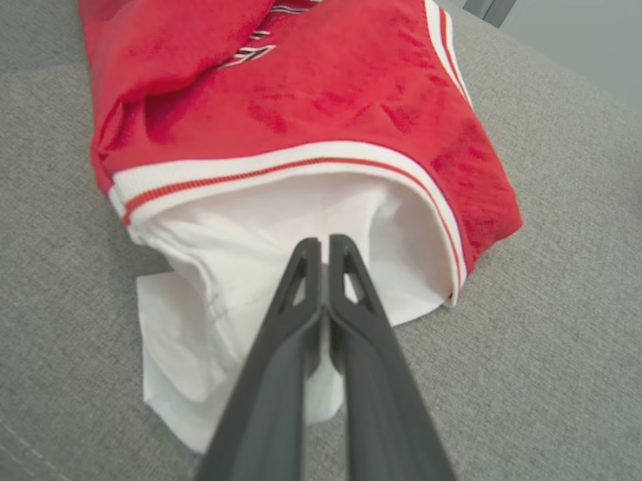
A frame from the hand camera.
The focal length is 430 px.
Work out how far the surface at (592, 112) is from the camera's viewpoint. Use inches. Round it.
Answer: Around 13in.
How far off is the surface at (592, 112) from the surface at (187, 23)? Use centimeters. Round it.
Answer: I get 31cm.
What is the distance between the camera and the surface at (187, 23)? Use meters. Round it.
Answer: I'd estimate 0.16m.
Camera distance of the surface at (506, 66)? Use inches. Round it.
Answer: Approximately 13in.
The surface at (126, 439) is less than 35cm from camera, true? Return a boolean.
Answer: true
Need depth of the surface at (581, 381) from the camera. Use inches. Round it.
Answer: The depth is 7in.
